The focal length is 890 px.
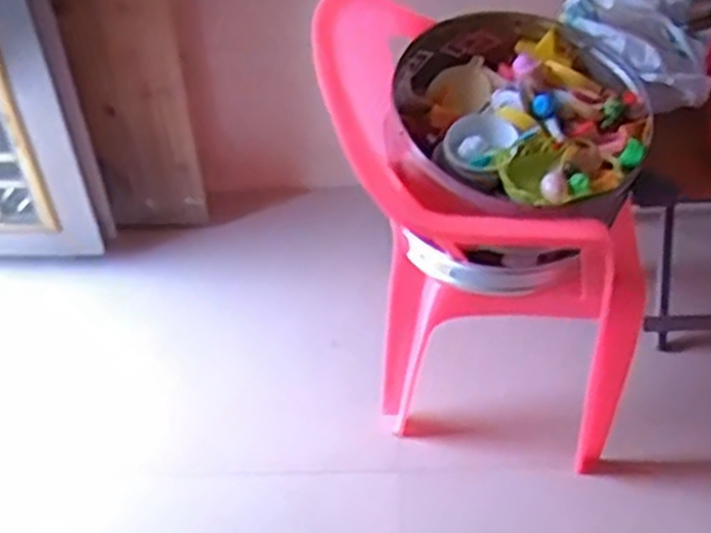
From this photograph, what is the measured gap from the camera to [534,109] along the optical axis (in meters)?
1.287

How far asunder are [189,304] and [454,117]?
0.939 m

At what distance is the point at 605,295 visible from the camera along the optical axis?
1349 millimetres

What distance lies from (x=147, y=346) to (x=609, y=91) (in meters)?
1.219

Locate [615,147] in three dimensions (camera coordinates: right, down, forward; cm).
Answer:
(37.9, -17.3, 129.0)

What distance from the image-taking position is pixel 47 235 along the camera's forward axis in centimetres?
194.4

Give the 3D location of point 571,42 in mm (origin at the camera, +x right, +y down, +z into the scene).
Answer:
(350, -364, 1434)

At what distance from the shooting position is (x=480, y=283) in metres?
1.380

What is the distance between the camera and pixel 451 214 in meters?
1.221

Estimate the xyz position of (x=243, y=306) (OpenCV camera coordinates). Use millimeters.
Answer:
(-251, 88, 1975)

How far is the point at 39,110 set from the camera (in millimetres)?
1760

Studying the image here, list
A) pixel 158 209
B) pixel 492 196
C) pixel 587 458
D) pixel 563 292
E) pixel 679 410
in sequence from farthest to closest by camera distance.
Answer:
pixel 158 209 > pixel 679 410 > pixel 587 458 > pixel 563 292 > pixel 492 196

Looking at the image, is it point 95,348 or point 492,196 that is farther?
point 95,348

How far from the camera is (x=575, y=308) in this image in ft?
4.527

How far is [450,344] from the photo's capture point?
1.506 meters

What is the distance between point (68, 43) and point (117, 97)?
152 millimetres

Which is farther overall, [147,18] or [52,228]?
[52,228]

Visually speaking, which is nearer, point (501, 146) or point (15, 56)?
point (501, 146)

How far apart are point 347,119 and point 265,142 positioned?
0.808 meters

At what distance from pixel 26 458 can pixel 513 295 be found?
1300mm

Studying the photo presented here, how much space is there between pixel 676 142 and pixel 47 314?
147.4cm

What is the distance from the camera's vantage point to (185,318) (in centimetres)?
204.4

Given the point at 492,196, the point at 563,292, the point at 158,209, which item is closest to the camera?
the point at 492,196
